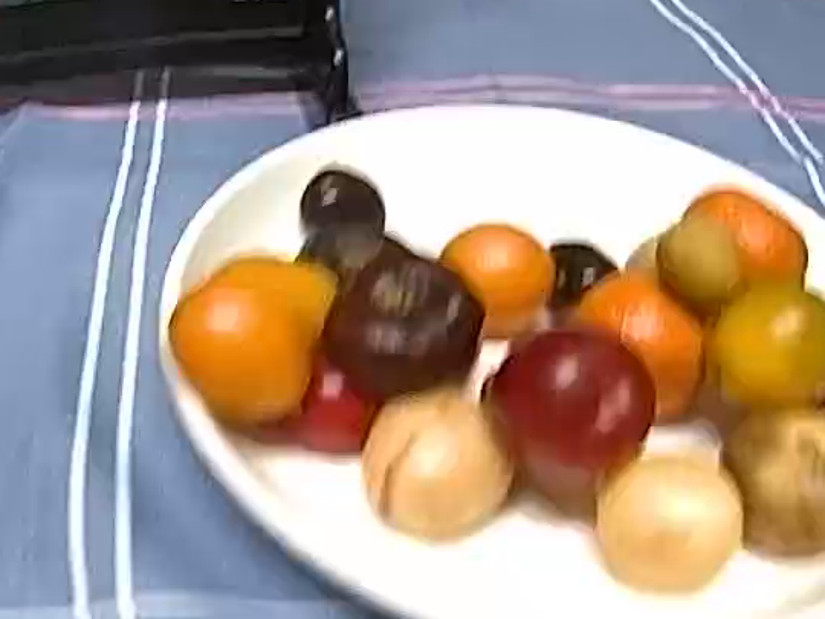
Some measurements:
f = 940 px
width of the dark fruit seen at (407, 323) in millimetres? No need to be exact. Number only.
40

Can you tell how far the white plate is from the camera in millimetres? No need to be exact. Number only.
243

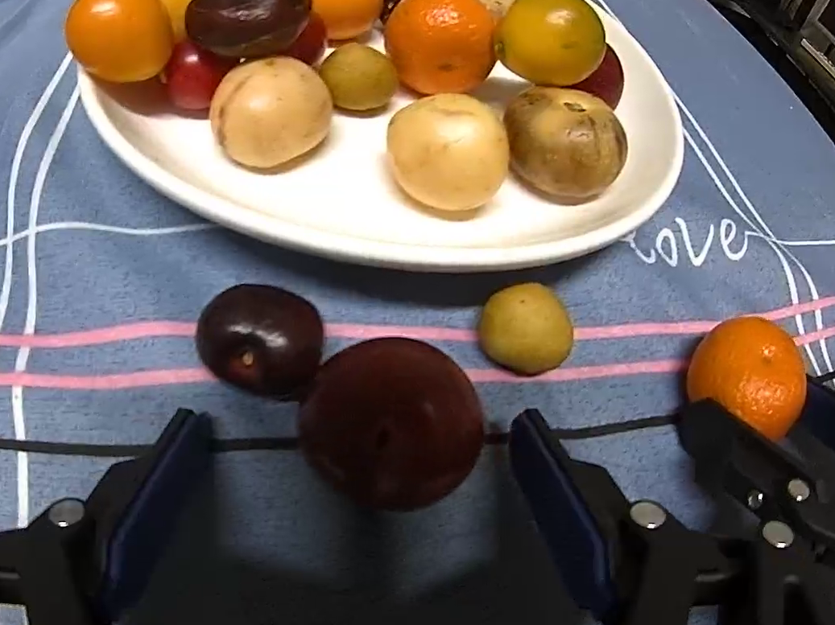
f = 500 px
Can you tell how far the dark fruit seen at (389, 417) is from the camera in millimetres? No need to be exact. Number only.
95

